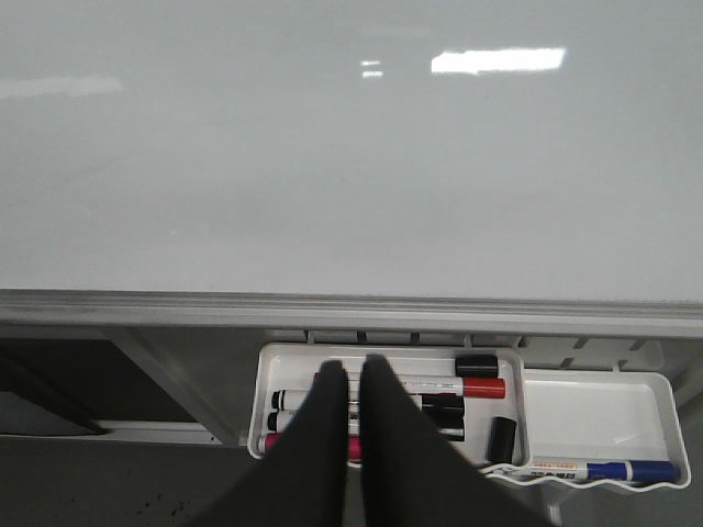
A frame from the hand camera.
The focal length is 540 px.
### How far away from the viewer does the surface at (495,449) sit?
38 centimeters

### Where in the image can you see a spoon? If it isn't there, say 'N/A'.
N/A

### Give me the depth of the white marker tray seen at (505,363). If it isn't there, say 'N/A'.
41 centimeters

